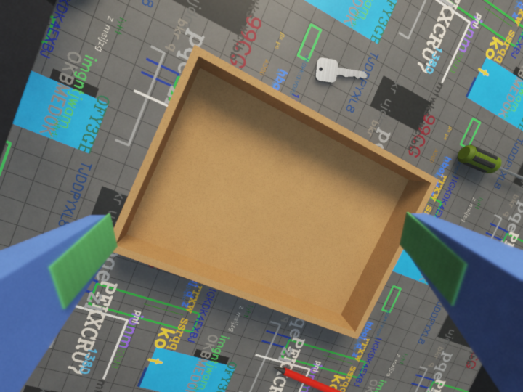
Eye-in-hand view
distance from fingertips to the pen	30.6 cm
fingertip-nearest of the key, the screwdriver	the key
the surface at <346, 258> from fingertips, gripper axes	right 9.7 cm, down 13.5 cm, forward 17.6 cm
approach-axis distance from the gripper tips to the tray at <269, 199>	17.8 cm
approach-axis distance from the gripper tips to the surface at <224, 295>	14.9 cm
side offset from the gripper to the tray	right 1.1 cm
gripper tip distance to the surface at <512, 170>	39.0 cm
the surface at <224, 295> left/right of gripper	left
